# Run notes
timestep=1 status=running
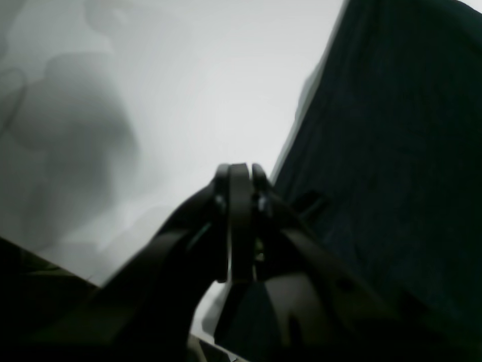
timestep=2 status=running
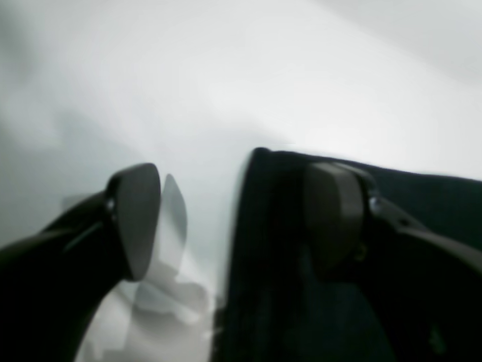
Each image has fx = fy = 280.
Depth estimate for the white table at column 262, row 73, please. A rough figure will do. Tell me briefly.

About 14 cm.

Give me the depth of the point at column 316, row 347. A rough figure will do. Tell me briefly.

13 cm, roughly.

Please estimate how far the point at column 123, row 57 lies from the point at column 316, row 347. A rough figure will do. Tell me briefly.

Approximately 17 cm.

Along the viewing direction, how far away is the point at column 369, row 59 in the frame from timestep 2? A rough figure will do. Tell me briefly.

Somewhere near 13 cm.

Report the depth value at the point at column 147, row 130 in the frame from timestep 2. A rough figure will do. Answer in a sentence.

The point at column 147, row 130 in the frame from timestep 2 sits about 14 cm away.

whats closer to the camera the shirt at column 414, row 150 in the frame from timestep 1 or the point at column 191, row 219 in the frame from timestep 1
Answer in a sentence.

The point at column 191, row 219 in the frame from timestep 1 is the nearer one.

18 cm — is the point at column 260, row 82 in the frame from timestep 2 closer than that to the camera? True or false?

True.

